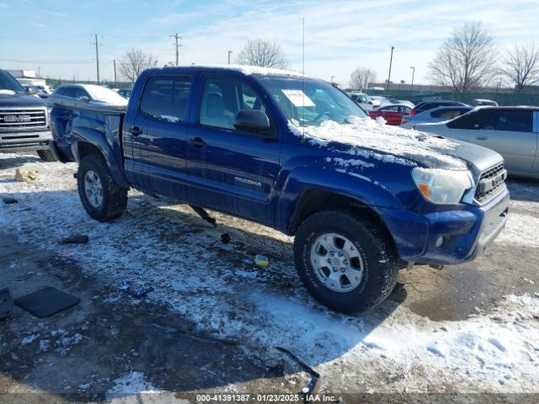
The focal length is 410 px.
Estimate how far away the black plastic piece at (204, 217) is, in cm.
531.2
